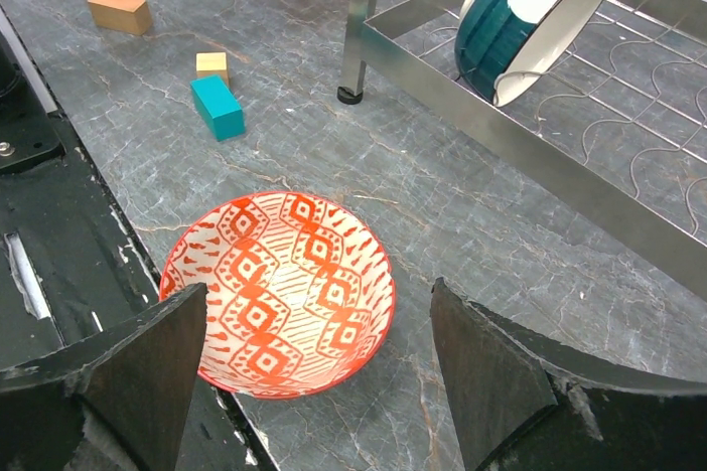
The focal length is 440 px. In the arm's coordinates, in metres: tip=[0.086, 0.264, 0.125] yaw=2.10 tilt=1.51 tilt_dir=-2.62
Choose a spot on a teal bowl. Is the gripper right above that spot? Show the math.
Teal bowl: at (516, 34)
Where the gripper would land: (311, 377)
Offset right in the image: about 0.122 m
Offset up in the image: about 0.189 m
Image right, in the arm's axes = (cos(yaw), sin(yaw)) = (cos(2.10), sin(2.10)) = (-0.505, 0.863)
Image up, in the arm's axes = (-sin(yaw), cos(yaw)) = (-0.863, -0.505)
Move = offset right * image right + offset up * image up = 0.122 * (-0.505, 0.863) + 0.189 * (-0.863, -0.505) = (-0.225, 0.010) m
Goal = tip + move = (0.086, 0.264) + (-0.225, 0.010) = (-0.139, 0.274) m
Distance to move = sqrt((-0.225)^2 + 0.010^2) = 0.225 m
Lined up (within 0.02 m)? 0.225 >= 0.02, so no
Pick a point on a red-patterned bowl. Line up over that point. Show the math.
Red-patterned bowl: at (288, 259)
Where the gripper would land: (311, 377)
Offset right in the image: about -0.016 m
Offset up in the image: about 0.076 m
Image right, in the arm's axes = (cos(yaw), sin(yaw)) = (cos(2.10), sin(2.10)) = (-0.505, 0.863)
Image up, in the arm's axes = (-sin(yaw), cos(yaw)) = (-0.863, -0.505)
Move = offset right * image right + offset up * image up = -0.016 * (-0.505, 0.863) + 0.076 * (-0.863, -0.505) = (-0.058, -0.052) m
Goal = tip + move = (0.086, 0.264) + (-0.058, -0.052) = (0.028, 0.212) m
Distance to move = sqrt((-0.058)^2 + (-0.052)^2) = 0.078 m
Lined up before the move (within 0.02 m)? 0.078 >= 0.02, so no
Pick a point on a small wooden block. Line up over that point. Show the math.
Small wooden block: at (125, 22)
Where the gripper would land: (311, 377)
Offset right in the image: about -0.185 m
Offset up in the image: about 0.342 m
Image right, in the arm's axes = (cos(yaw), sin(yaw)) = (cos(2.10), sin(2.10)) = (-0.505, 0.863)
Image up, in the arm's axes = (-sin(yaw), cos(yaw)) = (-0.863, -0.505)
Move = offset right * image right + offset up * image up = -0.185 * (-0.505, 0.863) + 0.342 * (-0.863, -0.505) = (-0.202, -0.332) m
Goal = tip + move = (0.086, 0.264) + (-0.202, -0.332) = (-0.116, -0.068) m
Distance to move = sqrt((-0.202)^2 + (-0.332)^2) = 0.389 m
Lined up before the move (within 0.02 m)? 0.389 >= 0.02, so no
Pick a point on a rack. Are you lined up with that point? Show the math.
Rack: at (625, 130)
Where the gripper would land: (311, 377)
Offset right in the image: about 0.285 m
Offset up in the image: about 0.240 m
Image right, in the arm's axes = (cos(yaw), sin(yaw)) = (cos(2.10), sin(2.10)) = (-0.505, 0.863)
Image up, in the arm's axes = (-sin(yaw), cos(yaw)) = (-0.863, -0.505)
Move = offset right * image right + offset up * image up = 0.285 * (-0.505, 0.863) + 0.240 * (-0.863, -0.505) = (-0.351, 0.125) m
Goal = tip + move = (0.086, 0.264) + (-0.351, 0.125) = (-0.265, 0.389) m
Distance to move = sqrt((-0.351)^2 + 0.125^2) = 0.373 m
Lined up (within 0.02 m)? 0.373 >= 0.02, so no
